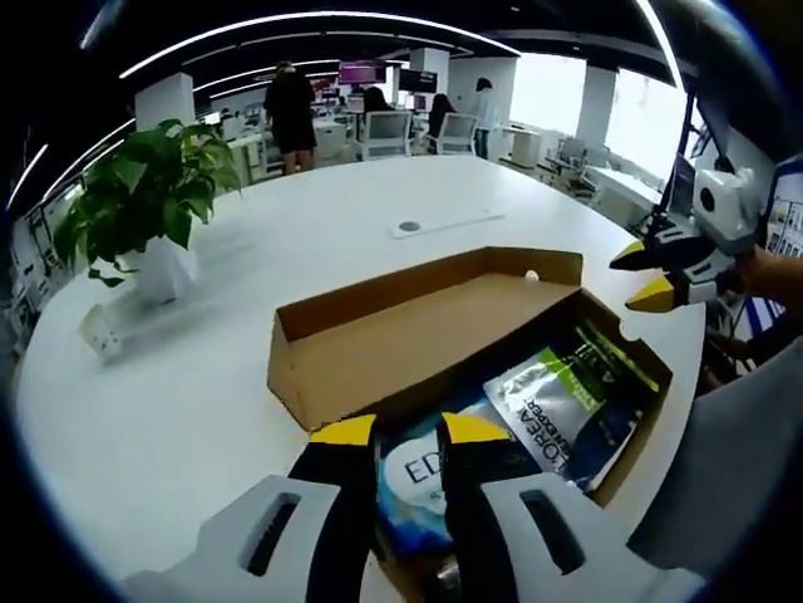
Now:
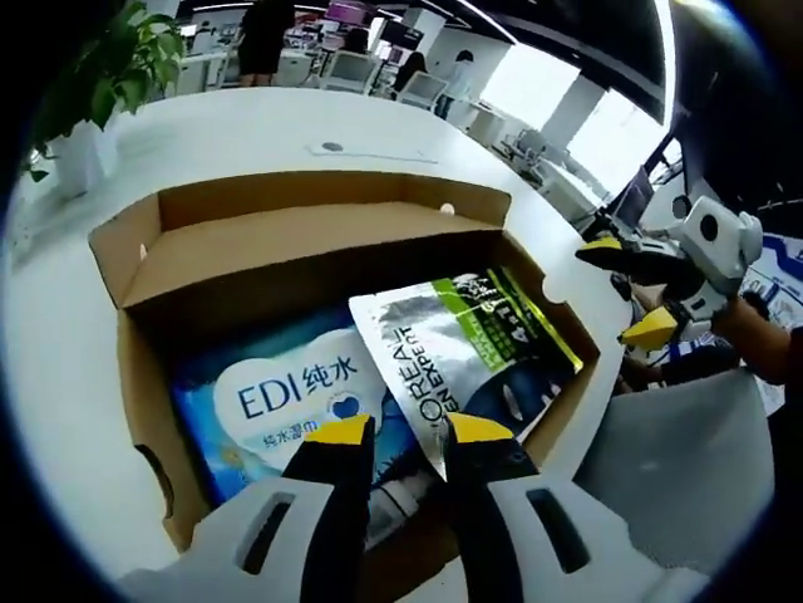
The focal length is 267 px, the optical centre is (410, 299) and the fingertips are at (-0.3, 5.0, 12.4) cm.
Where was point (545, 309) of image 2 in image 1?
[624, 348]
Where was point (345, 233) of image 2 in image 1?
[464, 329]
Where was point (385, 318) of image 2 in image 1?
[511, 392]
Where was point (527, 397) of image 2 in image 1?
[617, 426]
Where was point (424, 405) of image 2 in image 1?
[546, 449]
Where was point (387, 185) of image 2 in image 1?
[473, 262]
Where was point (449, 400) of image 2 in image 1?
[562, 441]
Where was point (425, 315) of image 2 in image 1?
[538, 383]
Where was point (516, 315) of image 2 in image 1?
[603, 361]
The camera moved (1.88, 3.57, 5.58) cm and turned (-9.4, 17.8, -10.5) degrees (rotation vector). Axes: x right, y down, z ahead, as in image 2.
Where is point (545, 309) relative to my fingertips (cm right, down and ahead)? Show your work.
In image 1: (624, 348)
Lens distortion: too large to triangulate
Estimated depth ≈ 22.0 cm
Right of the camera ≈ 12.2 cm
Down from the camera ≈ 0.9 cm
From the fingertips = (right, down, depth) - fingertips = (12.2, 0.9, 22.0) - (-0.3, 5.0, 12.4) = (12.5, -4.1, 9.6) cm
Between the fingers? no
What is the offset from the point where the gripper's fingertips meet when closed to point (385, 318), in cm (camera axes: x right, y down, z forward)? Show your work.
In image 1: (511, 392)
Lens distortion: too large to triangulate
Estimated depth ≈ 15.4 cm
Right of the camera = (x - centre x) * depth / focal length = (385 - 410) * 15.4 / 267 = -1.4 cm
Down from the camera = (y - centre y) * depth / focal length = (318 - 299) * 15.4 / 267 = 1.1 cm
From the fingertips = (right, down, depth) - fingertips = (-1.4, 1.1, 15.4) - (-0.3, 5.0, 12.4) = (-1.1, -3.9, 3.0) cm
Between the fingers? no
